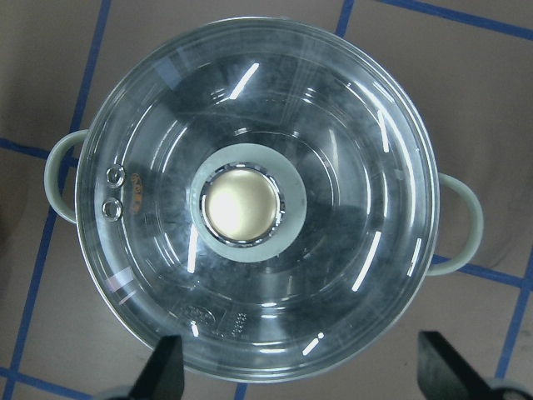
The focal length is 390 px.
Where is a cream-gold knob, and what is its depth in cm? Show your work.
Pixel: (241, 202)
Edges: (208, 188), (275, 221)
Apparent size = √((275 - 208)² + (221 - 188)²) = 75 px
True size ≈ 3.9 cm
Depth = focal length · true size / apparent size = 390 · 3.9 / 75 = 20.3 cm
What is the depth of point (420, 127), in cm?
25.2
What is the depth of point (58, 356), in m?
0.405
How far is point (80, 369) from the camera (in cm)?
40.4
